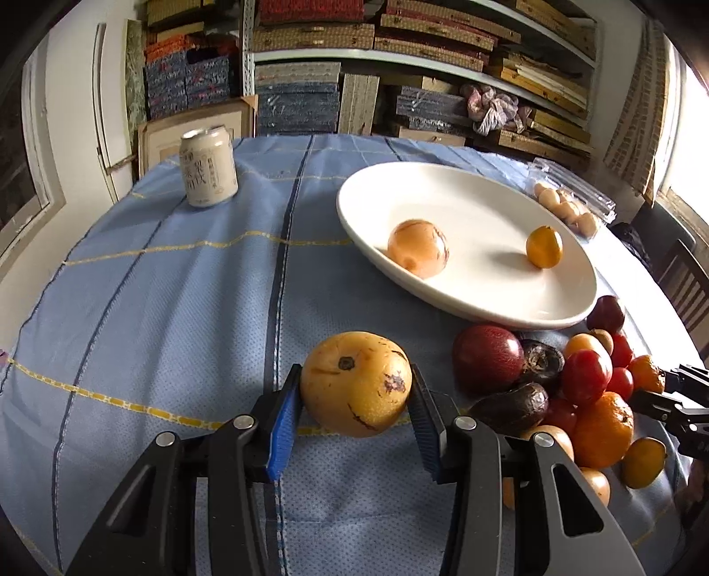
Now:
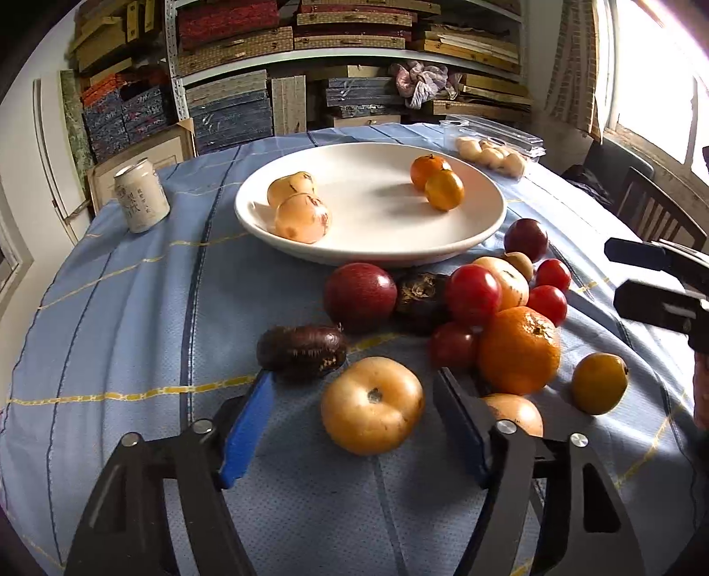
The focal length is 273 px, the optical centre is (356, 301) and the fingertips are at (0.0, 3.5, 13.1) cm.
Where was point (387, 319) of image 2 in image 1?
[506, 385]
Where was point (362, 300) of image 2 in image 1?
[498, 366]
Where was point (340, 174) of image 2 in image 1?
[437, 200]
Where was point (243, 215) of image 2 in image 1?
[350, 224]
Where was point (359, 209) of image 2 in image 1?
[464, 247]
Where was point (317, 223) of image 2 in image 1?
[440, 262]
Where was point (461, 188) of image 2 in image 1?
[561, 252]
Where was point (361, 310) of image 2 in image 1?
[494, 375]
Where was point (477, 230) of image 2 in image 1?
[578, 305]
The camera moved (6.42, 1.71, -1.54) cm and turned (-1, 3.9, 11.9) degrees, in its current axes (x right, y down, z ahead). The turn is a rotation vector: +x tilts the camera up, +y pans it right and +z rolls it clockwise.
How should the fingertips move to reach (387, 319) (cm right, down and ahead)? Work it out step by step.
In image 1: (506, 385)
Lens distortion: too large to triangulate
Depth by eye ≈ 15.1 cm
Right of the camera = (x - centre x) × depth / focal length = (387 - 356) × 15.1 / 273 = 1.7 cm
Down from the camera = (y - centre y) × depth / focal length = (319 - 301) × 15.1 / 273 = 1.0 cm
From the fingertips = (right, down, depth) - fingertips = (1.7, 1.0, 15.1) - (0.0, 3.5, 13.1) = (1.7, -2.5, 2.0) cm
Between the fingers? no
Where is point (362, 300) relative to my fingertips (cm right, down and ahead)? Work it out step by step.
In image 1: (498, 366)
Lens distortion: too large to triangulate
Depth by eye ≈ 14.0 cm
Right of the camera = (x - centre x) × depth / focal length = (362 - 356) × 14.0 / 273 = 0.3 cm
Down from the camera = (y - centre y) × depth / focal length = (300 - 301) × 14.0 / 273 = -0.1 cm
From the fingertips = (right, down, depth) - fingertips = (0.3, -0.1, 14.0) - (0.0, 3.5, 13.1) = (0.3, -3.6, 0.9) cm
Between the fingers? no
